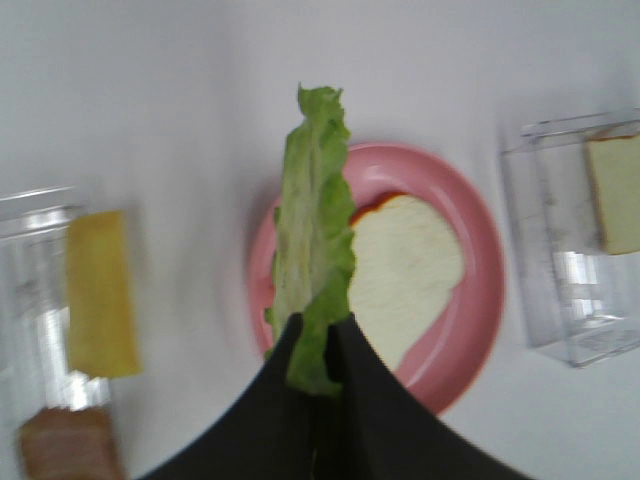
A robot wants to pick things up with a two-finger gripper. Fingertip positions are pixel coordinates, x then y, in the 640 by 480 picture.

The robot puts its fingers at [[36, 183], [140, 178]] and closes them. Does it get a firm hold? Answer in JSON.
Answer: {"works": false, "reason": "misses"}

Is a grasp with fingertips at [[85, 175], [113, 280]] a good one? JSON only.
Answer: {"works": false, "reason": "finger_hits_object"}

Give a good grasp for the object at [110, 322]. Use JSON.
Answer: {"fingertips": [[50, 301], [153, 285]]}

